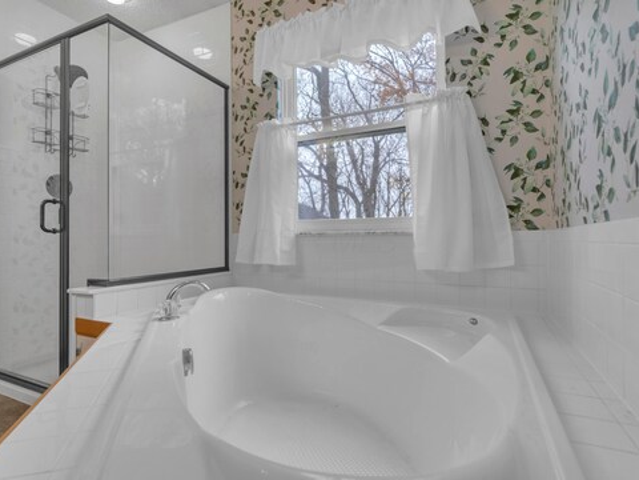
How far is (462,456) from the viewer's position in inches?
33.8

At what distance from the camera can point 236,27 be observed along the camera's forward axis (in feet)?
7.70

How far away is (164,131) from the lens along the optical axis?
6.40ft

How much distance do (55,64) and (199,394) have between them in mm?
1853

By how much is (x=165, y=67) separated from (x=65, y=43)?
46cm

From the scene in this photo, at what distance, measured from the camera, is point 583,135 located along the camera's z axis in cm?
108

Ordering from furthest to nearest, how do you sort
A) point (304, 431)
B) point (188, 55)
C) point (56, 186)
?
point (188, 55), point (56, 186), point (304, 431)

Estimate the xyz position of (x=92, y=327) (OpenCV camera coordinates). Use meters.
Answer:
(-0.96, 0.37, 1.46)

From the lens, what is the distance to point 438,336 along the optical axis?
1388 millimetres

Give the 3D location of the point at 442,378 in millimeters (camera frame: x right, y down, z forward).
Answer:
(377, 424, 1089)

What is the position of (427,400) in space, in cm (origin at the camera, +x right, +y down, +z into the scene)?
(35, 51, 113)

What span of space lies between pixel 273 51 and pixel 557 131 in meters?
1.53

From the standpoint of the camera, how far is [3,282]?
2081 millimetres

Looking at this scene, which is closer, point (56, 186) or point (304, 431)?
point (304, 431)

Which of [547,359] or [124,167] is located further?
[124,167]

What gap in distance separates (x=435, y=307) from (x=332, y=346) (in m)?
0.50

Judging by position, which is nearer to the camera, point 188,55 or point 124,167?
point 124,167

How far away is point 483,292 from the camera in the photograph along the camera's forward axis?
1.68 meters

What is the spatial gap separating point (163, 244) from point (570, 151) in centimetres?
192

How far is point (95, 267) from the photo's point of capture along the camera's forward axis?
1639mm

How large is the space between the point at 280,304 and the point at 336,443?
0.67 meters

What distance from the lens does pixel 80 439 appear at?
0.54m

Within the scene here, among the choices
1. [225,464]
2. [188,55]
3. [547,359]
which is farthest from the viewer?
[188,55]
